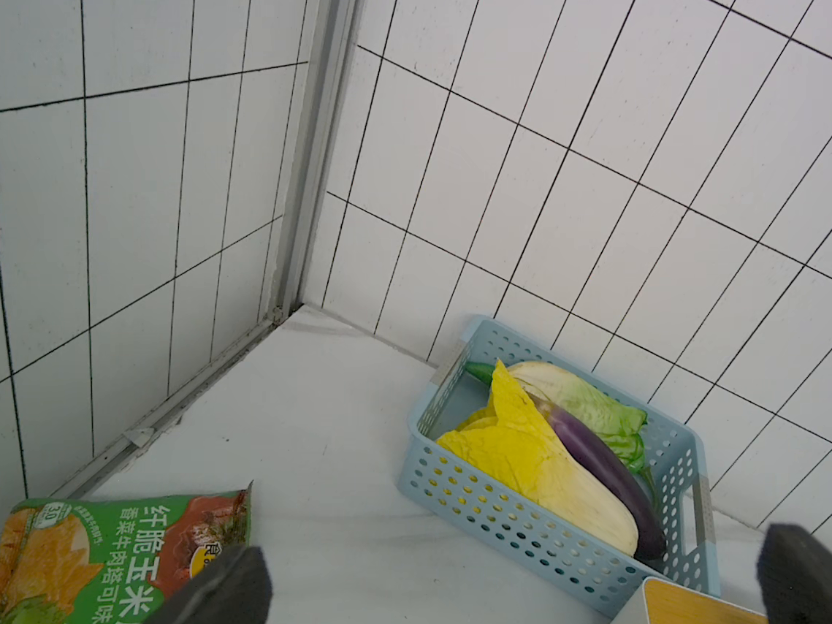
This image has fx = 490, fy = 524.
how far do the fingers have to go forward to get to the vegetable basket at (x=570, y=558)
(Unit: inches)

8.5 in

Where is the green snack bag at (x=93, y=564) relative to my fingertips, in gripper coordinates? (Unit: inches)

left 9.6 in, down 7.7 in, forward 5.3 in

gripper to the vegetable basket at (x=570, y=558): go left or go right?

right

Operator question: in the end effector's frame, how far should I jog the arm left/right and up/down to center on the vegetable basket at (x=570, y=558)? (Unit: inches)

right 2.9 in, down 11.9 in

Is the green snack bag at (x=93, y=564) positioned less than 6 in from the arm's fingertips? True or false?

false

